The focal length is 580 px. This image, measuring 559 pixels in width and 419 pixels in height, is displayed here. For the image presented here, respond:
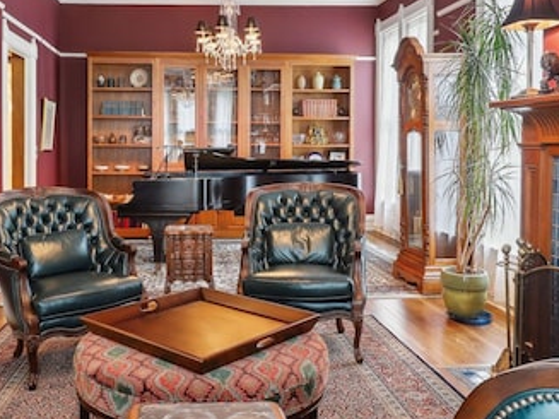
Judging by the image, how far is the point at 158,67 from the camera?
23.9 feet

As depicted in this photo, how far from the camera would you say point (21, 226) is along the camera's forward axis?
3386mm

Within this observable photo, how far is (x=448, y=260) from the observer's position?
513 centimetres

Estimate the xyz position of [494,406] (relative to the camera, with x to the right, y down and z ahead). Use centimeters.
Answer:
(33, 31, 100)

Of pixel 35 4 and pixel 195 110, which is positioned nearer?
pixel 35 4

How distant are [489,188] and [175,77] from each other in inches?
180

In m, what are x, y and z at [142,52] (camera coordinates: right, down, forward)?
(-1.81, -2.08, 7.33)

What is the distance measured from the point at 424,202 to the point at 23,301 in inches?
133

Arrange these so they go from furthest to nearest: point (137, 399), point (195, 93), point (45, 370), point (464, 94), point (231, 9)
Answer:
1. point (195, 93)
2. point (231, 9)
3. point (464, 94)
4. point (45, 370)
5. point (137, 399)

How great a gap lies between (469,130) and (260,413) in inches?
131

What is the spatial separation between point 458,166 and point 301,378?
273 cm

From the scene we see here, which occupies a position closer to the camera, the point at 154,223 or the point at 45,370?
the point at 45,370

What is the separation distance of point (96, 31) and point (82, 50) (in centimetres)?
32

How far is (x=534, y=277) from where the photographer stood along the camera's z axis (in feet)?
10.5

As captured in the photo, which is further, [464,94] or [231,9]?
[231,9]

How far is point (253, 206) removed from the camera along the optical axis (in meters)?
3.90

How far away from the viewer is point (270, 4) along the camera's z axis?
767 cm

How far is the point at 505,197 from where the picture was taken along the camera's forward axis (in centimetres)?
442

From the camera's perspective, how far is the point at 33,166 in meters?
6.07

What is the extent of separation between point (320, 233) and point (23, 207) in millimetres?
1899

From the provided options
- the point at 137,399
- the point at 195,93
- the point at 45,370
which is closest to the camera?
the point at 137,399

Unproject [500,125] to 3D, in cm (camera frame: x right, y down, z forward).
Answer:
(147, -58, 408)

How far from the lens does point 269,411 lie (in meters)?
1.30
